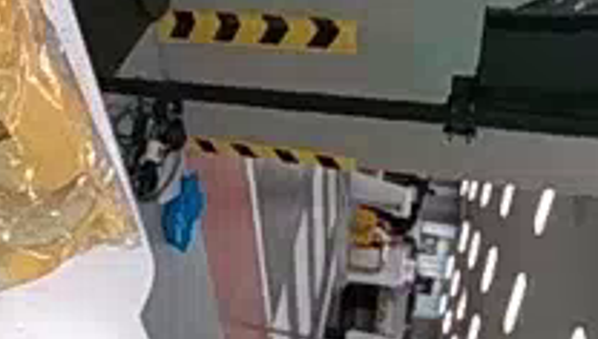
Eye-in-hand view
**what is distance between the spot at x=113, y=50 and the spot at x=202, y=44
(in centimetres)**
That's roughly 45.0 centimetres.

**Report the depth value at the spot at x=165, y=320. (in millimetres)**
Looks like 3048 millimetres.

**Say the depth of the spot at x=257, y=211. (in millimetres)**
Depth: 4610 millimetres.

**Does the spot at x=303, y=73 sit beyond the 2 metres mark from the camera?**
yes

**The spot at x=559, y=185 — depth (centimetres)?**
That's 261.8 centimetres.

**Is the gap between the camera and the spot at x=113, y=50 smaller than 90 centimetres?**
no

